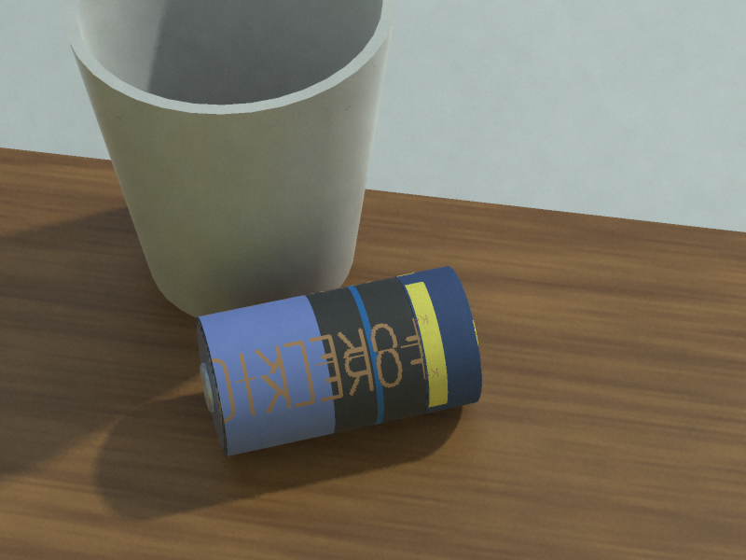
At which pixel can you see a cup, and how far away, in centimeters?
[237, 165], 45.0 centimeters

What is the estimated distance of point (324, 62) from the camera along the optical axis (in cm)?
50.3

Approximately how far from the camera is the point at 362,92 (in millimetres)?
454

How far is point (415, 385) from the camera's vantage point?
0.46 m

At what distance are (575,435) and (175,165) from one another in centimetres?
11.4

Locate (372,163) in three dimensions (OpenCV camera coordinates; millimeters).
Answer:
(0, -31, 543)

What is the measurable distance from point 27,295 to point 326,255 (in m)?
0.08

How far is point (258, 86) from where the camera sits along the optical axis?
1.693ft

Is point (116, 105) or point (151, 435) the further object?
point (151, 435)

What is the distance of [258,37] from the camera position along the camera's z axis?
50.7 cm

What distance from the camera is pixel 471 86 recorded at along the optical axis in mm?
564

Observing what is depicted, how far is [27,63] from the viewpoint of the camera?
574 mm

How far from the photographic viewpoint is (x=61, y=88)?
567mm

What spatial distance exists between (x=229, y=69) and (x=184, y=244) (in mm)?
57

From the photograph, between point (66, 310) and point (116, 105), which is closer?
point (116, 105)

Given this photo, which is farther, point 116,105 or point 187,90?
point 187,90

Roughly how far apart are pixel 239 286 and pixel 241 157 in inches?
1.95

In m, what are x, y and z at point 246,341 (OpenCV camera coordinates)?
(-0.029, 0.014, 0.456)
